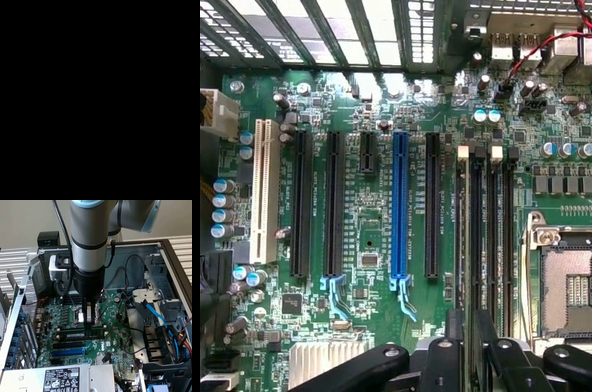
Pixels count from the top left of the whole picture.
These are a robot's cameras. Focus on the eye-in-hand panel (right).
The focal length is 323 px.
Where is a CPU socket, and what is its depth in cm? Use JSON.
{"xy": [578, 282], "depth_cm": 21.0}
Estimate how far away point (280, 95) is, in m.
0.197
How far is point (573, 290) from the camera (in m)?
0.210
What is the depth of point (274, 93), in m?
0.207
